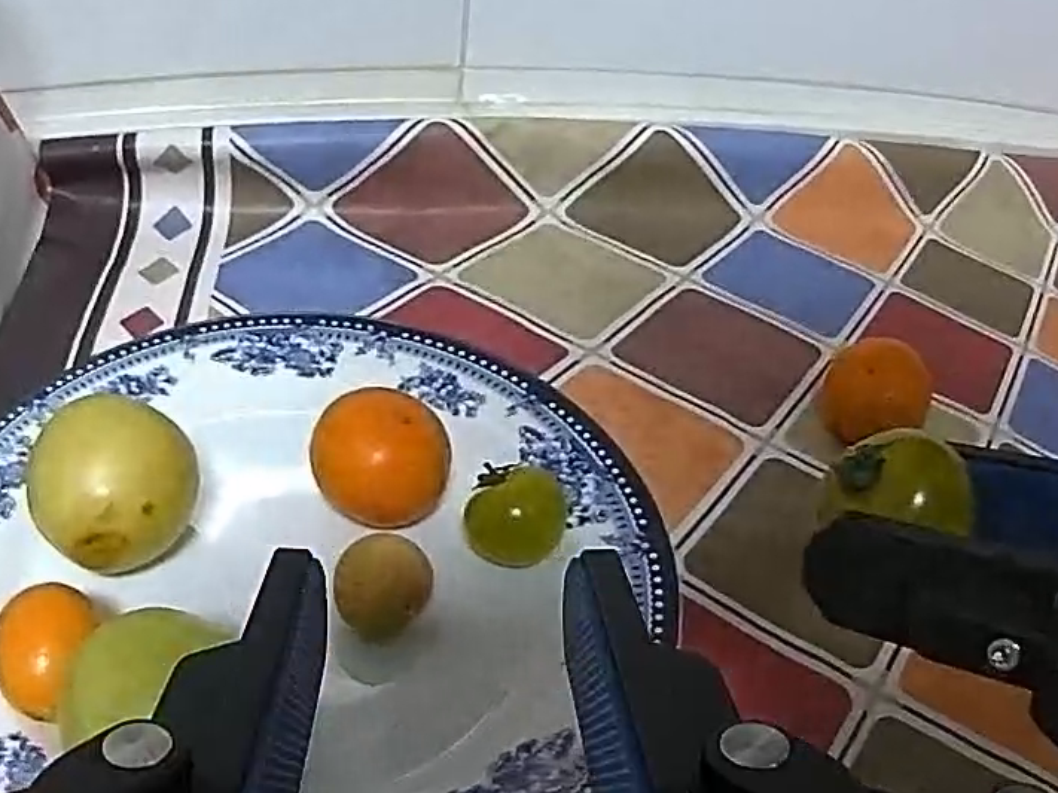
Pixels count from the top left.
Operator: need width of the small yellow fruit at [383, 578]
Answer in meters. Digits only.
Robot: 0.027
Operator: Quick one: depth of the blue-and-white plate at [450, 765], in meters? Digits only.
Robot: 0.202
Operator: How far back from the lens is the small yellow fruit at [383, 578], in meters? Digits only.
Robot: 0.228
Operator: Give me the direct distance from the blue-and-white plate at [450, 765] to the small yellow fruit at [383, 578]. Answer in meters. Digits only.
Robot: 0.051
